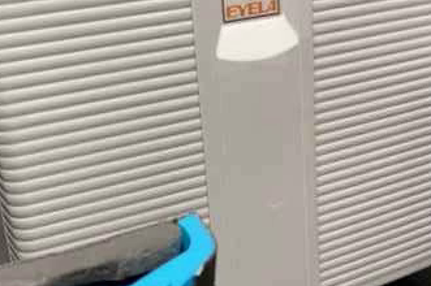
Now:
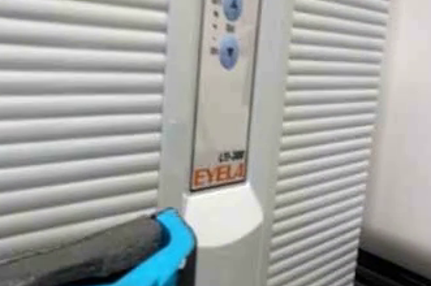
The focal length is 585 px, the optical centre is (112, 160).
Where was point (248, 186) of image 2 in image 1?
[282, 17]
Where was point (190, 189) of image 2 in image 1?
[224, 21]
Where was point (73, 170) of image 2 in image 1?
[123, 10]
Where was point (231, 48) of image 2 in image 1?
out of view
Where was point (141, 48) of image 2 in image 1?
out of view
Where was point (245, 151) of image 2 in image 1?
out of view
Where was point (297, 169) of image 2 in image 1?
[338, 2]
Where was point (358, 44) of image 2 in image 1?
out of view
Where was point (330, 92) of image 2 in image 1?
out of view
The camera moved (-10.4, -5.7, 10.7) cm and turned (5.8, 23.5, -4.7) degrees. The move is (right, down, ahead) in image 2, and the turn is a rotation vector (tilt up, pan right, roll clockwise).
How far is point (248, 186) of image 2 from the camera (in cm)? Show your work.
Same point in image 1: (282, 17)
Lens distortion: small
Corrected for the turn = (282, 17) rotated by (-5.8, -23.5, 4.7) degrees = (44, 87)
Disparity in x = 44 − 248 = -204 px
Pixels from centre = 44 − 112 = -68 px
Depth = (focal length × move right − pixels from centre × move ahead) ÷ disparity = (585 × (-10.4) − (-68) × 10.7) ÷ (-204) = (-6084 − (-727.6)) ÷ (-204) = -5356.4 ÷ (-204) = 26.3 cm
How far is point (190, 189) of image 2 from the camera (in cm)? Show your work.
Same point in image 1: (224, 21)
Lens distortion: small
Corrected for the turn = (224, 21) rotated by (-5.8, -23.5, 4.7) degrees = (-11, 82)
Disparity in x = -11 − 190 = -201 px
Pixels from centre = -11 − 112 = -123 px
Depth = (focal length × move right − pixels from centre × move ahead) ÷ disparity = (585 × (-10.4) − (-123) × 10.7) ÷ (-201) = (-6084 − (-1316.1)) ÷ (-201) = -4767.9 ÷ (-201) = 23.7 cm
